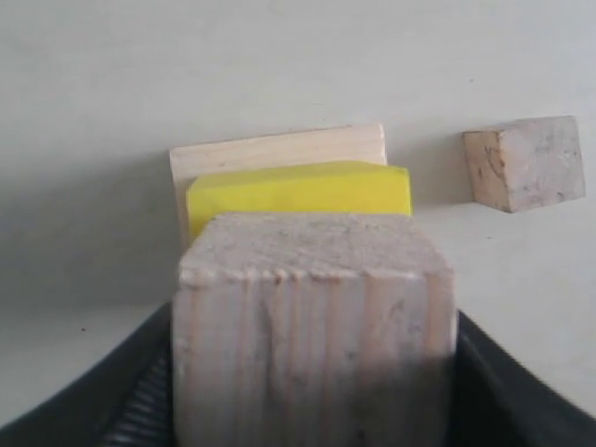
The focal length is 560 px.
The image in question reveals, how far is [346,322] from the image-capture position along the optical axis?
8.9cm

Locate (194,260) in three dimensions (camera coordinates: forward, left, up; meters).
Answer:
(0.093, 0.017, -0.006)

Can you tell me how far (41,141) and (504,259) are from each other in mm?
243

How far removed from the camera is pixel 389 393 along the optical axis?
90 millimetres

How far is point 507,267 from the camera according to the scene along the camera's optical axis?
1.013 feet

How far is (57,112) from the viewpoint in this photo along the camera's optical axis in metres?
0.269

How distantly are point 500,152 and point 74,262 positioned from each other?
209 millimetres

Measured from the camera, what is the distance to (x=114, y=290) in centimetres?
28.5

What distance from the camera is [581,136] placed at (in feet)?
0.992

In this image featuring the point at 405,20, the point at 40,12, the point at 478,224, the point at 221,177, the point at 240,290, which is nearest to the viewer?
the point at 240,290

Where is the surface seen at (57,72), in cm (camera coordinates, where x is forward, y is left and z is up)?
(26.6, 11.2, 7.1)

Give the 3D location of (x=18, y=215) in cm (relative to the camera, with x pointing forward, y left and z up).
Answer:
(27.4, 13.2, 0.4)

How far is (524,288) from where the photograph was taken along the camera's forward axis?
312 millimetres

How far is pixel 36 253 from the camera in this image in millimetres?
278

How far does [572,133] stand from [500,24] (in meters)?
0.071

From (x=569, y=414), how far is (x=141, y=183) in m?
0.237

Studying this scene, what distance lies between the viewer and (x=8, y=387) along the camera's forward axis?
0.286 meters

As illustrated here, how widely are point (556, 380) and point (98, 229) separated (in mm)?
261

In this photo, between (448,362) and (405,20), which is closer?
(448,362)

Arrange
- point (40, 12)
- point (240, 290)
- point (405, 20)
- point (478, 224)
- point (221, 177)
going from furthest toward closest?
point (478, 224)
point (405, 20)
point (40, 12)
point (221, 177)
point (240, 290)

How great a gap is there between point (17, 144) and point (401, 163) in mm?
187

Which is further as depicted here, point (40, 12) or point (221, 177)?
point (40, 12)

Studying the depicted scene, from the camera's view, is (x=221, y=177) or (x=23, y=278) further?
(x=23, y=278)
